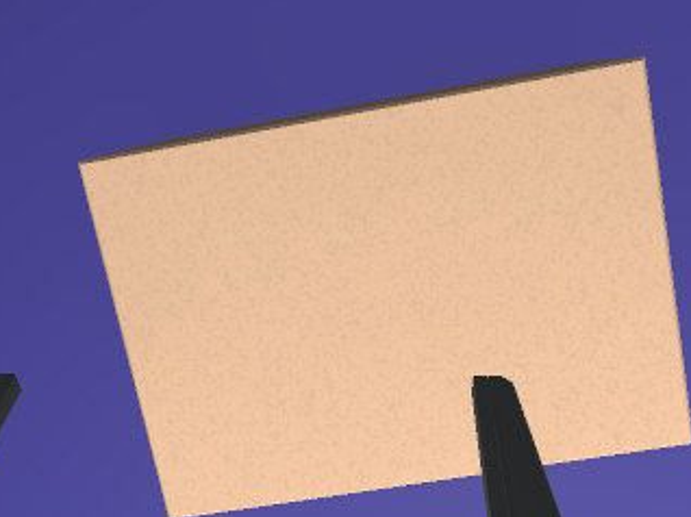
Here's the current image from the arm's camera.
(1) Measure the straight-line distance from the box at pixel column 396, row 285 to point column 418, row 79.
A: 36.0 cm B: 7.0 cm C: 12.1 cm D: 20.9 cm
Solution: B
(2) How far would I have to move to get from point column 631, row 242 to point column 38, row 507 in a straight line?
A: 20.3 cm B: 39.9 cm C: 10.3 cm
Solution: A
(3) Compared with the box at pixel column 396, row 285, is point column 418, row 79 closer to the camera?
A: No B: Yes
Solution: A
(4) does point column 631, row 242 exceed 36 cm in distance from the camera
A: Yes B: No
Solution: B
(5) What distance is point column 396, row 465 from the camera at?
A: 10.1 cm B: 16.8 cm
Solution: B
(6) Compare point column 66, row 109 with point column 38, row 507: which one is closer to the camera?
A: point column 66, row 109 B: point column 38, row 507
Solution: A
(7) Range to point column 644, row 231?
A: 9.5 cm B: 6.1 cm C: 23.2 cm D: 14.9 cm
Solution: D
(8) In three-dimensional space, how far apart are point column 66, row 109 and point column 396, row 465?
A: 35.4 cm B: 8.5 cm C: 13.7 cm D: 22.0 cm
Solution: C
